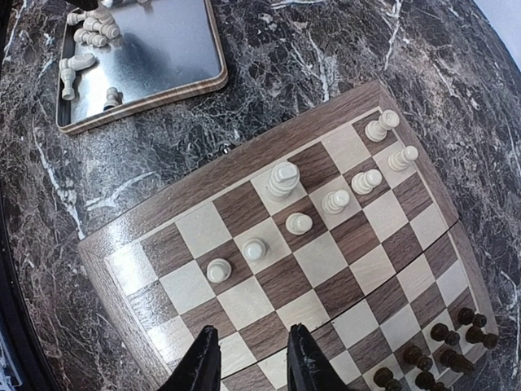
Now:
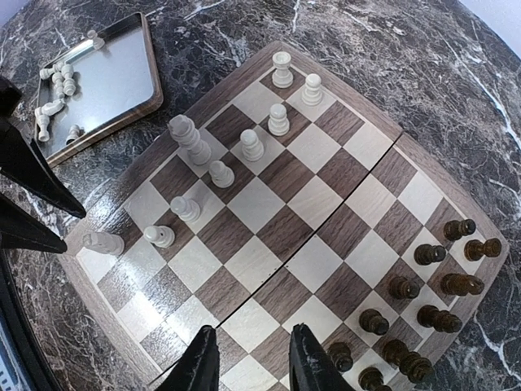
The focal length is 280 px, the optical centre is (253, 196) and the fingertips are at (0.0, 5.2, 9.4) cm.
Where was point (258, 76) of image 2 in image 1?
[351, 118]
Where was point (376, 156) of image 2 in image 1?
[432, 238]
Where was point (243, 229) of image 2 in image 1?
[303, 281]
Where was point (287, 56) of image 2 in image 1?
[396, 118]
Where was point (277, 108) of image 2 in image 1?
[373, 174]
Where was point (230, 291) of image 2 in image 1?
[276, 335]
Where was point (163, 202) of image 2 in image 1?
[224, 230]
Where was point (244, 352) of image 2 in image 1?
[272, 388]
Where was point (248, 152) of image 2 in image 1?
[331, 208]
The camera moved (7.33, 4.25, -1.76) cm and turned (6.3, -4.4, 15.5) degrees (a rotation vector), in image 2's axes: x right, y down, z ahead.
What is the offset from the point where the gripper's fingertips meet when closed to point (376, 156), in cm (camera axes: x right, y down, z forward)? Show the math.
Match in image 1: (432, 238)
Lens distortion: too large to triangulate
Depth ≈ 19.7 cm
Right of the camera ≈ 9.4 cm
Down from the camera ≈ -3.0 cm
Offset = (right, down, depth) - fingertips = (9.4, -3.0, 19.7) - (0.0, 5.2, 9.4) = (9.4, -8.2, 10.3) cm
Would closing now pinch that exact spot? no
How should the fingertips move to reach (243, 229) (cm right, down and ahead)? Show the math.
Match in image 1: (303, 281)
Lens distortion: small
Without the rotation = (303, 281) rotated by (-6.3, 4.4, -15.5) degrees = (354, 297)
Disparity in x = 354 - 243 = 111 px
Pixels from centre = 354 - 253 = 101 px
Depth = (focal length × move right - pixels from centre × move ahead) / disparity = (280 × 7.33 - 101 × (-1.76)) / 111 = (2052.4 - (-177.76)) / 111 = 2230.16 / 111 = 20.1 cm
Right of the camera = (x - centre x) × depth / focal length = (243 - 253) × 20.1 / 280 = -0.7 cm
Down from the camera = (y - centre y) × depth / focal length = (229 - 196) × 20.1 / 280 = 2.4 cm
Offset = (right, down, depth) - fingertips = (-0.7, 2.4, 20.1) - (0.0, 5.2, 9.4) = (-0.7, -2.8, 10.7) cm
Would closing now pinch that exact spot? no
